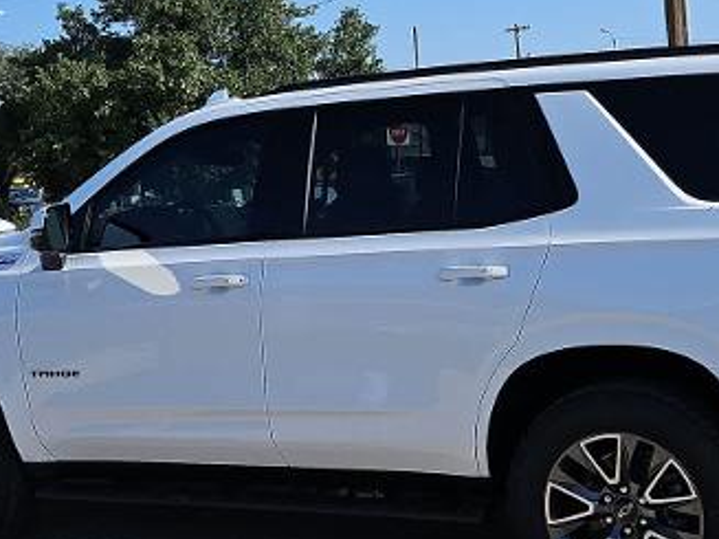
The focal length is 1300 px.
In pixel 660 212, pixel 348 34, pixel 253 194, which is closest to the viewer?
pixel 660 212

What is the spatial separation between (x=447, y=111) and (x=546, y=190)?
1.74 ft

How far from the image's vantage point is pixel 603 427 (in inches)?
171

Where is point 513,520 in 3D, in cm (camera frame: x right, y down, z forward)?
(54, 87, 453)

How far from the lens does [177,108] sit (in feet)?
96.2

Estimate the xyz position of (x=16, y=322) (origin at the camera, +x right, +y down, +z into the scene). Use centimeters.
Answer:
(-142, 22, 549)

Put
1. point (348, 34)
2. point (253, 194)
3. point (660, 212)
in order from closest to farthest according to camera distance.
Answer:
point (660, 212) < point (253, 194) < point (348, 34)

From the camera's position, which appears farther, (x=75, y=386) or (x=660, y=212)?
(x=75, y=386)

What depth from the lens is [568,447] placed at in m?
4.41

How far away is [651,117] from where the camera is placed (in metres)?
4.44

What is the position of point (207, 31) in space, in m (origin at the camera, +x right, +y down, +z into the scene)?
(-3.53, -5.54, 30.46)

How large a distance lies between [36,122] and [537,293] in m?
27.5

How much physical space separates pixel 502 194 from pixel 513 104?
347 mm

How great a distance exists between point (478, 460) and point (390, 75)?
5.13 feet

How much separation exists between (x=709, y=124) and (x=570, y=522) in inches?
56.3

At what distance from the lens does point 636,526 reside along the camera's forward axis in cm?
436

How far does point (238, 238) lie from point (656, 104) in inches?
66.0

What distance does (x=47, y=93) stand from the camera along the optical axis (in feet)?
97.0

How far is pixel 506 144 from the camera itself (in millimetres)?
4665

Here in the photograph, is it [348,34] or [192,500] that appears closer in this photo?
[192,500]

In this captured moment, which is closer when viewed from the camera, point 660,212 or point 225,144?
point 660,212

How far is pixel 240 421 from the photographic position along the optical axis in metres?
4.99

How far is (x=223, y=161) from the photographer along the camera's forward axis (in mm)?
5242
